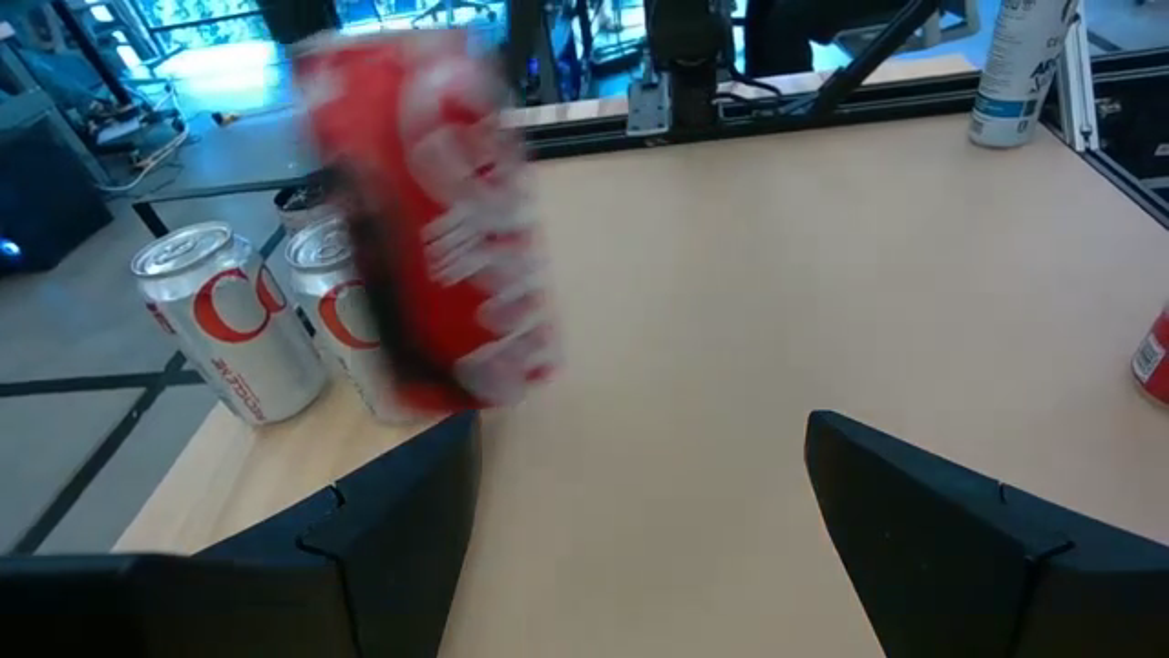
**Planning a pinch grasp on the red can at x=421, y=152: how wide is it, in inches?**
2.3 inches

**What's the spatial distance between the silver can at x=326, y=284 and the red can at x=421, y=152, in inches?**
6.0 inches

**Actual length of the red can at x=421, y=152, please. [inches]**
5.1 inches

